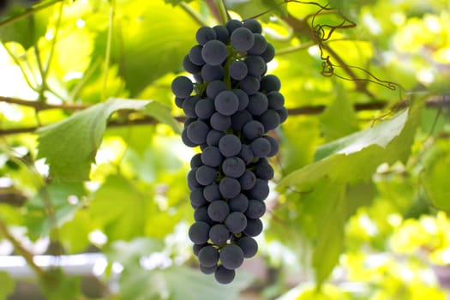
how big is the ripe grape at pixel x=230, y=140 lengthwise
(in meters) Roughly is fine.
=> 0.16 meters
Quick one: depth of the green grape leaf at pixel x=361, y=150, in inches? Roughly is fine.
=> 23 inches
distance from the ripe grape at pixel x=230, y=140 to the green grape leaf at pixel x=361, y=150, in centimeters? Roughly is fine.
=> 14 centimeters
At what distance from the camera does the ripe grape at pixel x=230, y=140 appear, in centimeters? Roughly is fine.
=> 48 centimeters
